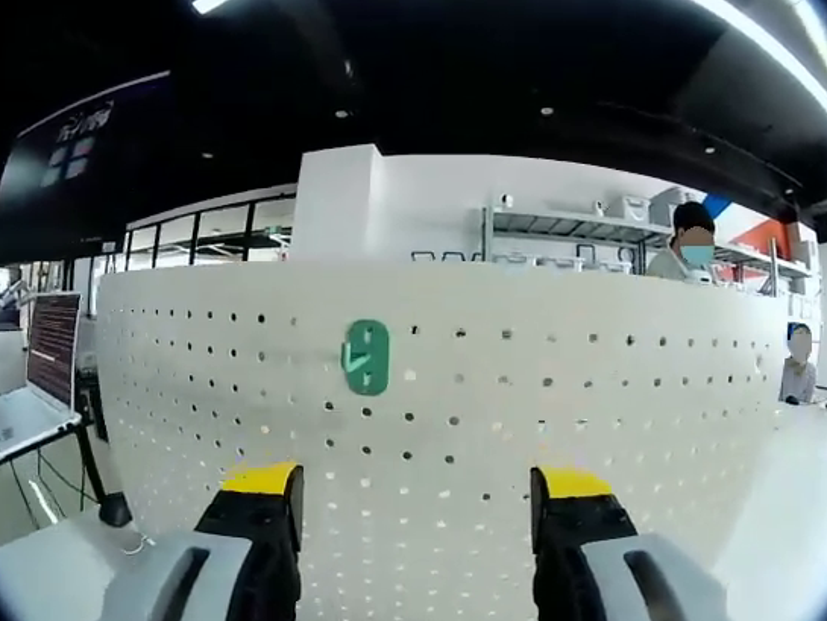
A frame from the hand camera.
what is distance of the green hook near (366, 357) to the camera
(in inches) Its depth is about 7.2 inches.
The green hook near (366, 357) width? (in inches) It measures about 1.1 inches.
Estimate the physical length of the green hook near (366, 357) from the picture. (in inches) It comes to about 1.7 inches.
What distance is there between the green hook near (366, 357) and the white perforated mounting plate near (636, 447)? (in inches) Straight line: 7.1 inches.
